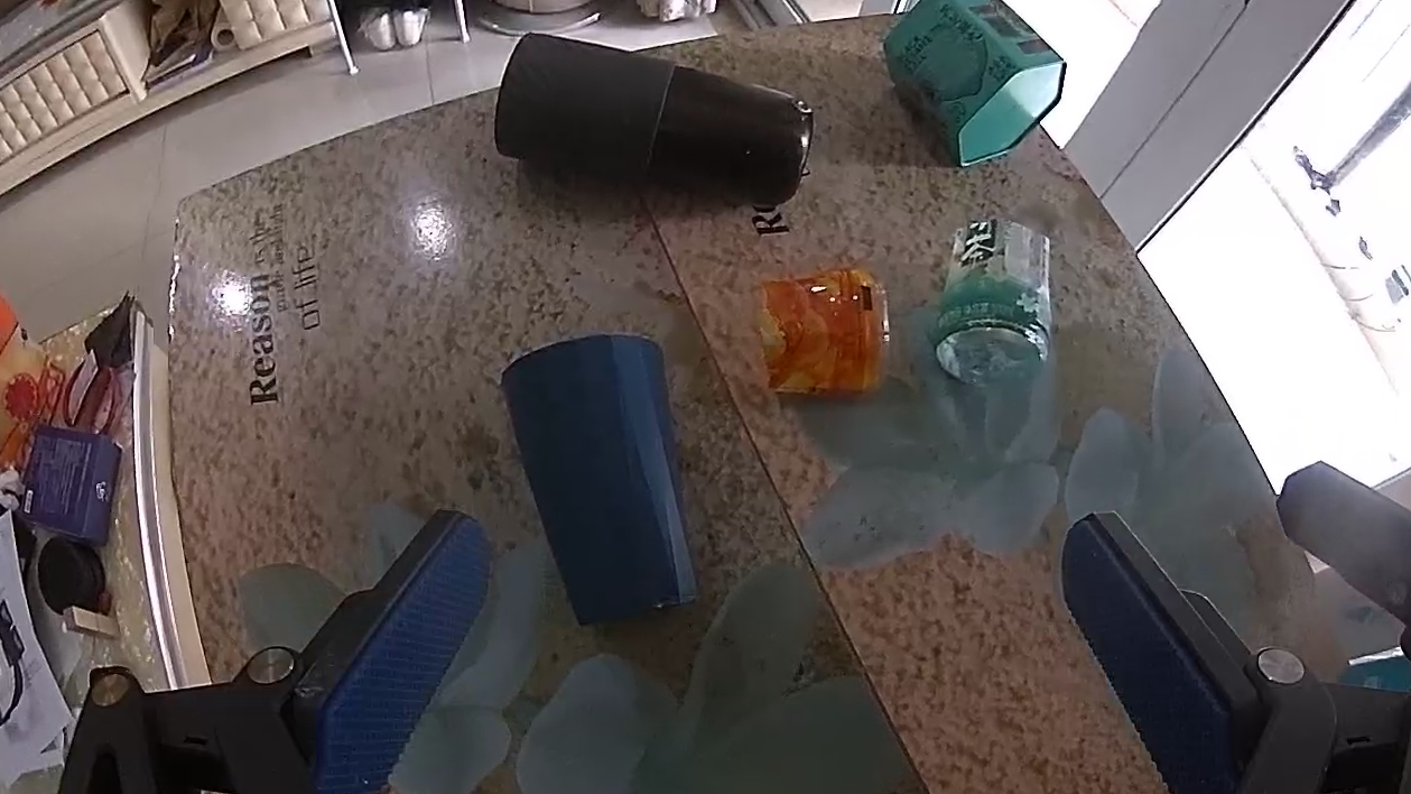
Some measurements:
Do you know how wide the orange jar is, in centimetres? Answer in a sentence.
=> Width-wise, the orange jar comes in at 6.0 cm.
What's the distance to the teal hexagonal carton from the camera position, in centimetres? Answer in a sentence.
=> The teal hexagonal carton appears at a camera distance of 41.1 cm.
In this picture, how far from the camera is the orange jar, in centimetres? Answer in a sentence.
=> The estimated depth of the orange jar from the camera is 32.1 cm.
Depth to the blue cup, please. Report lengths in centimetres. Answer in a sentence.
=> Looking through the camera, the blue cup is about 27.2 cm away.
